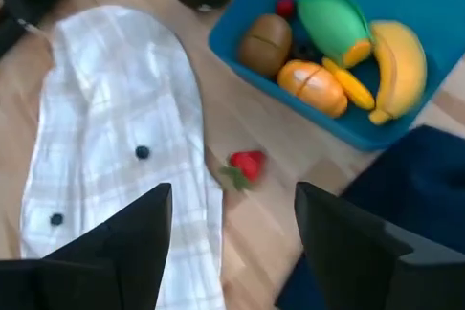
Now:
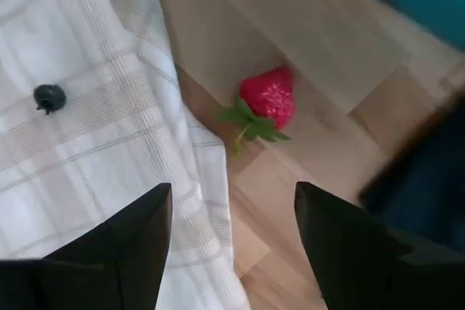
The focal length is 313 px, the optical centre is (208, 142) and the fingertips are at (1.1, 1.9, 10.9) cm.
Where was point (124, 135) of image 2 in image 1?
[170, 174]
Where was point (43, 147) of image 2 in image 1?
[132, 179]
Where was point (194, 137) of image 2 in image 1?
[207, 182]
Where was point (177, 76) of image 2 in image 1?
[203, 150]
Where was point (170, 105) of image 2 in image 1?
[196, 161]
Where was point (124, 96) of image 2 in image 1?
[175, 154]
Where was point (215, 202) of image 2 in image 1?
[213, 223]
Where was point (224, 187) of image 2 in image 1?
[219, 213]
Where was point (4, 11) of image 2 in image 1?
[135, 114]
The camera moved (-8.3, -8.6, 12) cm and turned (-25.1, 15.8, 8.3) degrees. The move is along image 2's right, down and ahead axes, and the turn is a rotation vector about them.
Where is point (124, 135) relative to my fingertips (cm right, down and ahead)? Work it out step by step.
Match in image 1: (170, 174)
Lens distortion: small
Without the rotation = (170, 174) rotated by (25.1, -15.8, -8.3) degrees = (66, 42)
Disparity in y = 42 - 135 = -93 px
Pixels from centre = 42 - 142 = -100 px
Depth = (focal length × move down - pixels from centre × move ahead) / disparity = (313 × (-8.6) - (-100) × 12) / (-93) = (-2691.8 - (-1200)) / (-93) = -1491.8 / (-93) = 16.0 cm
Right of the camera = (x - centre x) × depth / focal length = (124 - 208) × 16.0 / 313 = -4.3 cm
Down from the camera = (y - centre y) × depth / focal length = (135 - 142) × 16.0 / 313 = -0.4 cm
Offset = (right, down, depth) - fingertips = (-4.3, -0.4, 16.0) - (1.1, 1.9, 10.9) = (-5.4, -2.3, 5.1) cm
Between the fingers? no
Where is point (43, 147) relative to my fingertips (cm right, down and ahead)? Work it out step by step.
Match in image 1: (132, 179)
Lens distortion: small
Without the rotation = (132, 179) rotated by (25.1, -15.8, -8.3) degrees = (21, 54)
Disparity in y = 54 - 147 = -93 px
Pixels from centre = 54 - 142 = -88 px
Depth = (focal length × move down - pixels from centre × move ahead) / disparity = (313 × (-8.6) - (-88) × 12) / (-93) = (-2691.8 - (-1056)) / (-93) = -1635.8 / (-93) = 17.6 cm
Right of the camera = (x - centre x) × depth / focal length = (43 - 208) × 17.6 / 313 = -9.3 cm
Down from the camera = (y - centre y) × depth / focal length = (147 - 142) × 17.6 / 313 = 0.3 cm
Offset = (right, down, depth) - fingertips = (-9.3, 0.3, 17.6) - (1.1, 1.9, 10.9) = (-10.4, -1.6, 6.7) cm
Between the fingers? no
